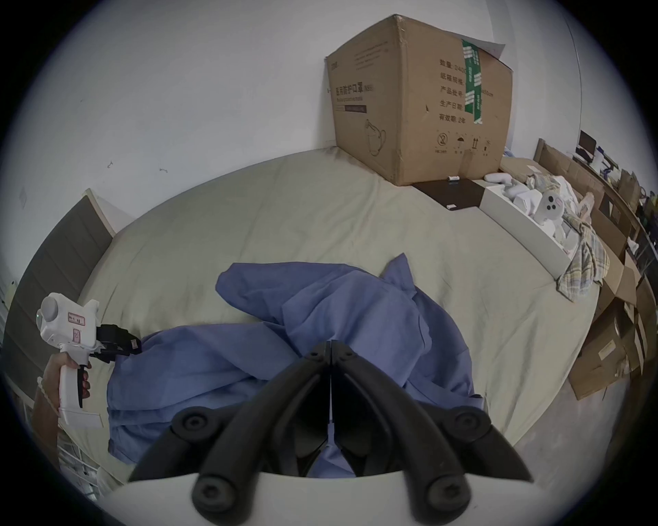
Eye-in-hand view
Which one is less deep in the scene, the point at x=477, y=212 or the point at x=307, y=101? Return JSON. -> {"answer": "point at x=477, y=212"}
The point at x=406, y=192 — depth (inches)? Round it. Return JSON. -> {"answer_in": 18}
What depth would a depth sensor at the camera report for the point at x=279, y=180 (inches)? Round it. Return JSON. -> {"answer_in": 24}
Tell me which of the point at x=185, y=259 and the point at x=309, y=361 sits nearer to the lens. Return JSON. -> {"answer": "point at x=309, y=361"}
What's the range from the camera to the point at x=171, y=301 (inches)? Round it. Return JSON. -> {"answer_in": 12}
The point at x=406, y=192 is how far from the point at x=279, y=180 (inches)? Round it. Return JSON. -> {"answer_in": 16}
Q: distance between the point at x=307, y=101 and the point at x=309, y=361 (inches)? Round it. Return JSON. -> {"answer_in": 41}
